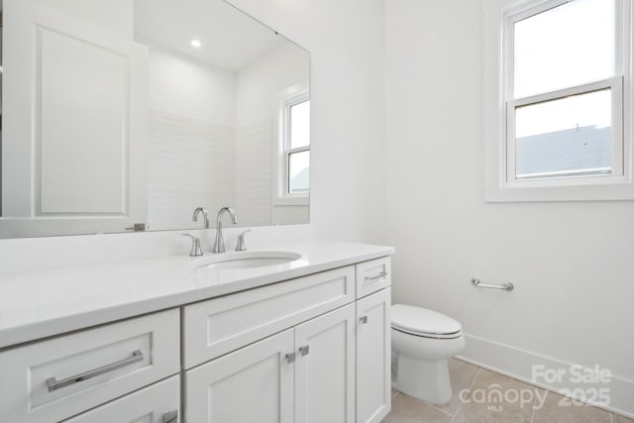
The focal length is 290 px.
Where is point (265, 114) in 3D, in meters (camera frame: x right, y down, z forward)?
(-0.26, -0.50, 1.50)

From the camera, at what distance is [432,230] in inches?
81.7

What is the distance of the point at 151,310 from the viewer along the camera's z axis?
58 cm

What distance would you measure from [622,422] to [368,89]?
2327 mm

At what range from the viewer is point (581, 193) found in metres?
1.52

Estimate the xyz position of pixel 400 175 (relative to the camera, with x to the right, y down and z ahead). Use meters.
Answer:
(0.65, -0.28, 2.23)

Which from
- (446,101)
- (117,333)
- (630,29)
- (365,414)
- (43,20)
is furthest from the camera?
(446,101)

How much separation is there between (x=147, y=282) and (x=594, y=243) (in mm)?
2031

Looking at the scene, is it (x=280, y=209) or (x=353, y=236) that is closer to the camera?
(x=280, y=209)

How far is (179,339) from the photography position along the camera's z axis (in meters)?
0.63

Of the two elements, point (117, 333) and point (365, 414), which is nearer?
point (117, 333)

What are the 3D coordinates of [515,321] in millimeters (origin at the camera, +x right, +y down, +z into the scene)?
(1200, 664, 1747)

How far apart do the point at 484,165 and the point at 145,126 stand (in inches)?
73.2

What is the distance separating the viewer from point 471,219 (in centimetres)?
191

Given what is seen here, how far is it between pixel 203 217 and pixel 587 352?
6.79 feet

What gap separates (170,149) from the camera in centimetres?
116

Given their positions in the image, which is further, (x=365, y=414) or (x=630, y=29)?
(x=630, y=29)

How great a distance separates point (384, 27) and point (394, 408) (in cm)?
263

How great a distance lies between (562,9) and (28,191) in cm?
265

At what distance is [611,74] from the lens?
1.51 metres

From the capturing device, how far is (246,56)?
141cm

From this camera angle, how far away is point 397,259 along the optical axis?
2248 mm

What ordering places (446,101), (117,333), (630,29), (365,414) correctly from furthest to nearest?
(446,101)
(630,29)
(365,414)
(117,333)
